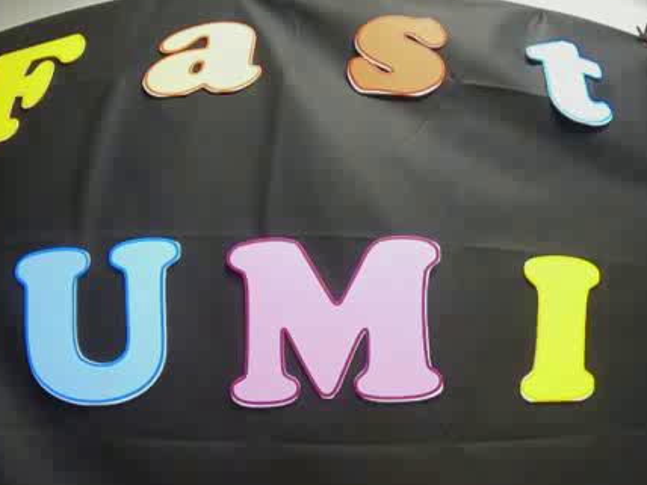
Compare the depth of the spot at [405, 198] and the spot at [616, 35]. Which is farther?
Answer:
The spot at [616, 35].
i need the depth for the spot at [348, 321]
Answer:
862 millimetres.
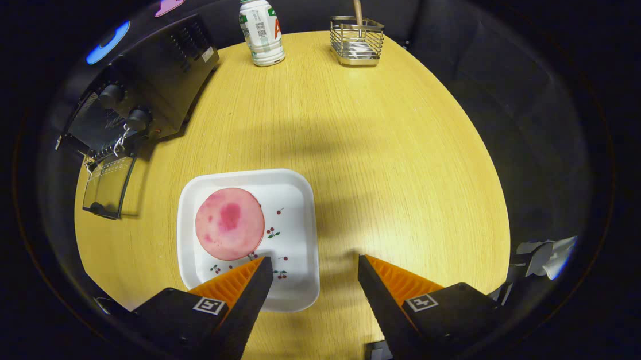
Compare the depth of the wooden table located at [380, 159] and the white square plate located at [294, 239]. Which is farther?
Answer:
The wooden table.
i need the depth for the spot at [226, 160]
Answer:
209 millimetres.
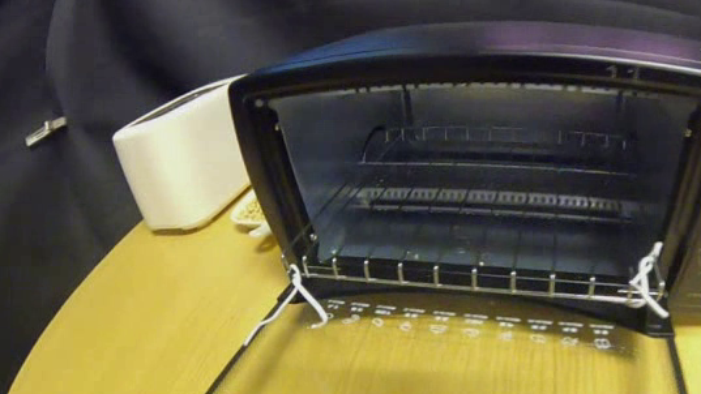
Compare the depth of the spot at [246, 326] and the spot at [187, 185]. Which is farther?
Answer:
The spot at [187, 185].
i need the depth for the spot at [413, 12]
Answer:
647 millimetres.
